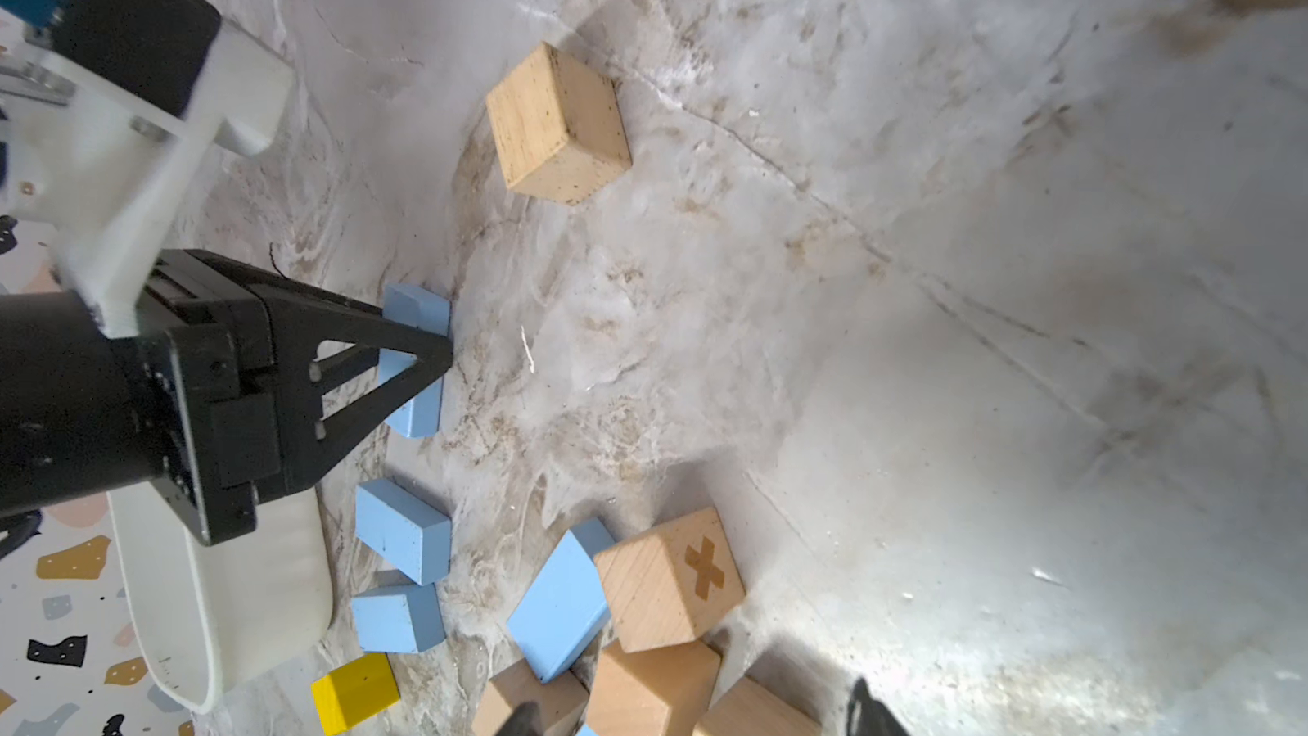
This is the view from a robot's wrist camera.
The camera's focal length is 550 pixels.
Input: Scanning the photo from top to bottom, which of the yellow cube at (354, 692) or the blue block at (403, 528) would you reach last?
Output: the yellow cube
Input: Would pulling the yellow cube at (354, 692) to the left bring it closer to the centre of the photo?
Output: no
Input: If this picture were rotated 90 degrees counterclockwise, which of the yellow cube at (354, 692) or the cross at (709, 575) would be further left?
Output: the cross
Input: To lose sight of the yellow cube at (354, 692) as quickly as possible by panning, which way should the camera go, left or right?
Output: right
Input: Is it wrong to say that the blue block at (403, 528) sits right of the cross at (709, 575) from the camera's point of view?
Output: yes
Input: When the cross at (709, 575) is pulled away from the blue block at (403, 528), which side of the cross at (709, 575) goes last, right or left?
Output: left
